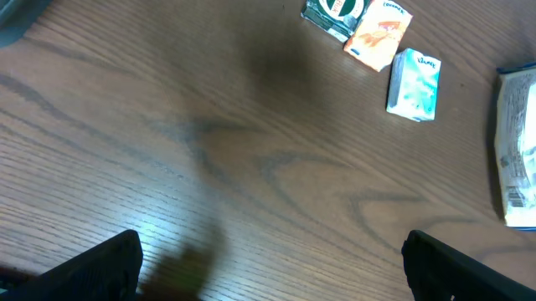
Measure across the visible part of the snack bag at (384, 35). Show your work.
Real size: about 5.2 cm
Opposite edges: (360, 21), (398, 44)
Apparent size = sqrt((398 - 360)^2 + (44 - 21)^2) = 44 px
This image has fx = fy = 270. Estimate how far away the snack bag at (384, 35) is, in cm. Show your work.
Depth = focal length * real size / apparent size = 270 * 5.2 / 44 = 31.9 cm
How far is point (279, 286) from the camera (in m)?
0.281
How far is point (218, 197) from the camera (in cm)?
27.1
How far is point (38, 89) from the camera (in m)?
0.237
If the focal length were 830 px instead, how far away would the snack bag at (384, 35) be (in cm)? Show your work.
Depth = focal length * real size / apparent size = 830 * 5.2 / 44 = 98.1 cm
